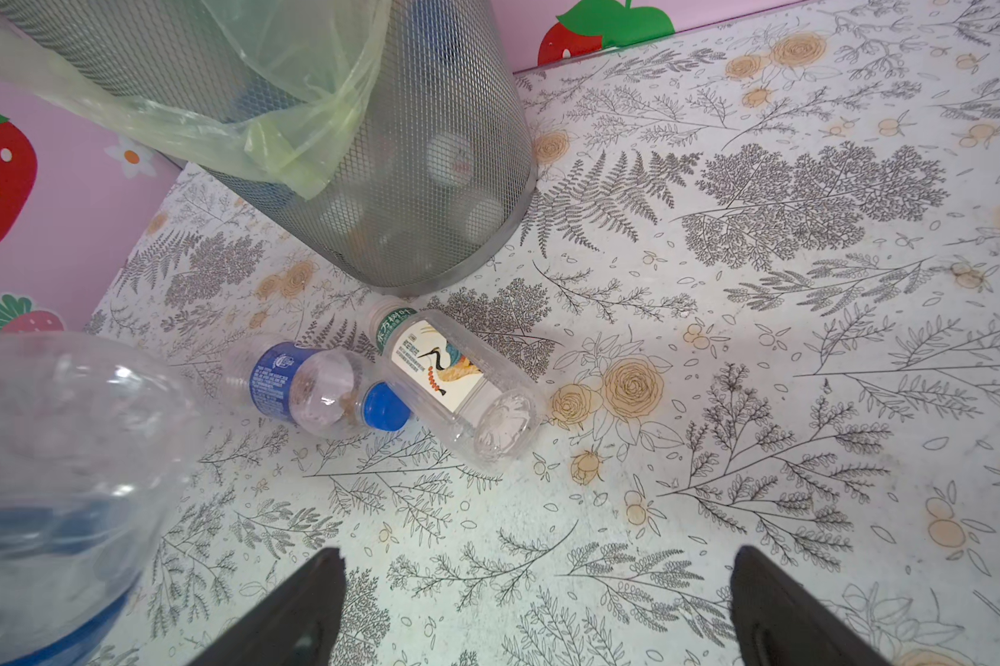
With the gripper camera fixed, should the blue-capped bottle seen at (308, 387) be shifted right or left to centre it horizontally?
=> right
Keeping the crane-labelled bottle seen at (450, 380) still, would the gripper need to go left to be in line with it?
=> yep
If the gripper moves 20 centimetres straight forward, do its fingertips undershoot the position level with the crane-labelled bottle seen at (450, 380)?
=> nope
